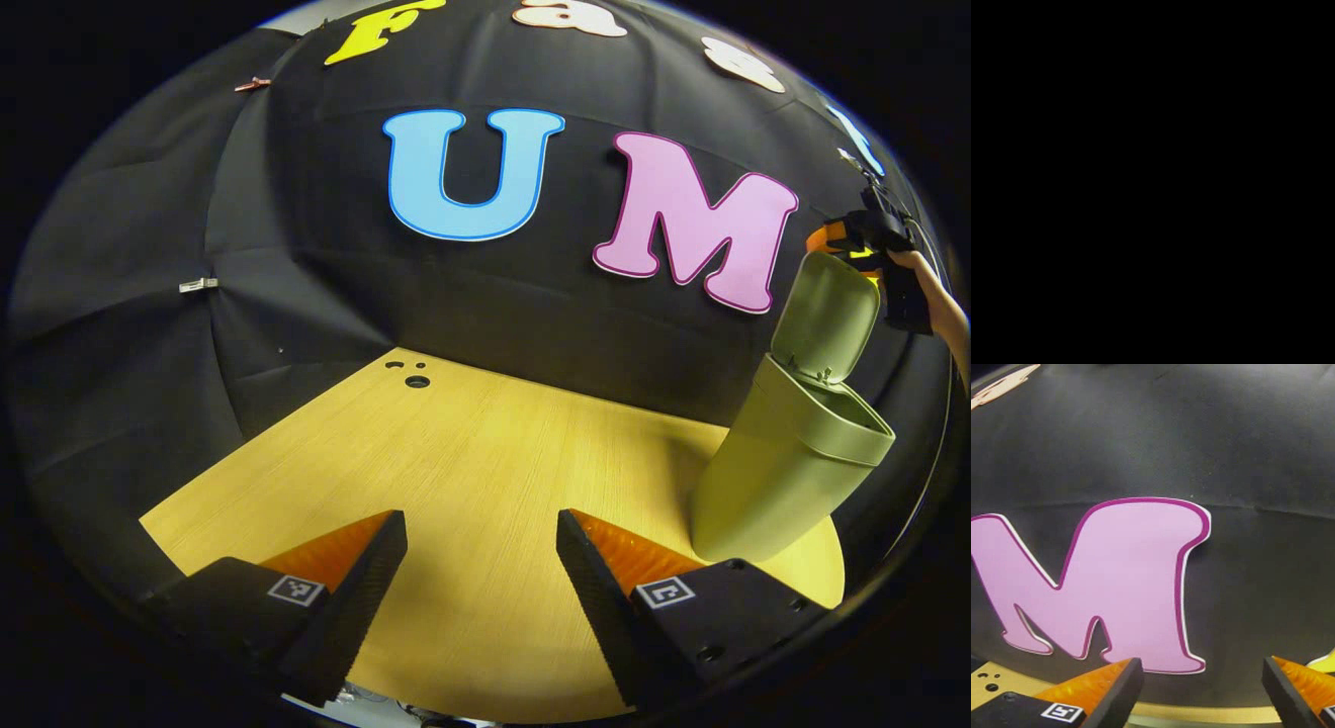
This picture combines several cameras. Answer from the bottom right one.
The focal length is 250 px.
The range from the camera to the spot at (1268, 583) is two hundred twenty-eight millimetres.
The range from the camera to the spot at (1077, 641) is three hundred twenty-two millimetres.
Looking at the spot at (1184, 428) and the spot at (1214, 553), what sits nearer the lens is the spot at (1184, 428).
Judging by eye, the spot at (1117, 696) is ninety-five millimetres from the camera.
